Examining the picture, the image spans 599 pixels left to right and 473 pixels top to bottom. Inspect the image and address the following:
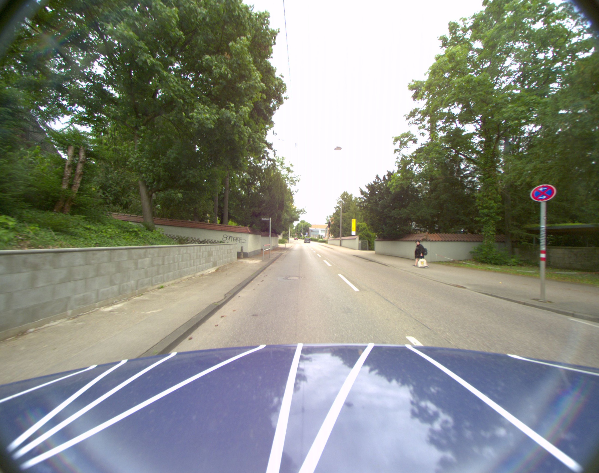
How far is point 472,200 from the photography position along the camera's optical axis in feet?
53.4

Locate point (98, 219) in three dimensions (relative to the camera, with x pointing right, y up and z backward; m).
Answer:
(-6.75, 0.64, -7.02)

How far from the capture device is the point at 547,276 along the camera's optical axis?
935 centimetres

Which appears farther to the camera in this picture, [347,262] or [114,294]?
[347,262]

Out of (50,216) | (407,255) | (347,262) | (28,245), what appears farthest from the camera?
(407,255)

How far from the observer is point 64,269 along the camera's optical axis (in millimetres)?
3559

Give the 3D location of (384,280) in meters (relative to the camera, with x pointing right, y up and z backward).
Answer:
(3.31, -1.66, -8.30)

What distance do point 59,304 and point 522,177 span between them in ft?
44.7

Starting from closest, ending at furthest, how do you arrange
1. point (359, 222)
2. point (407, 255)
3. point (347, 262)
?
point (347, 262) → point (407, 255) → point (359, 222)

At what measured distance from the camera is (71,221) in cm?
545

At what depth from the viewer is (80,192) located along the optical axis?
621 cm

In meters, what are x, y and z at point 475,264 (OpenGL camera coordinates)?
(10.93, -1.60, -13.14)

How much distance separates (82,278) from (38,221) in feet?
12.1

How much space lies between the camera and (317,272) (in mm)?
10362

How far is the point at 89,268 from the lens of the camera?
3.97 meters

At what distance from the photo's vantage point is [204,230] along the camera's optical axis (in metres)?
14.7

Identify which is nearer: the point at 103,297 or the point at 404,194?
the point at 103,297

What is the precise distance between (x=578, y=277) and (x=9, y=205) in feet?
64.2

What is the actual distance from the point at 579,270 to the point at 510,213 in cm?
411

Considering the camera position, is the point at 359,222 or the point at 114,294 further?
the point at 359,222

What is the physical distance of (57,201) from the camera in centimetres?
586

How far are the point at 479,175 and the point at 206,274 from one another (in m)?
19.6

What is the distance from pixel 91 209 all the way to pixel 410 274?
13173mm
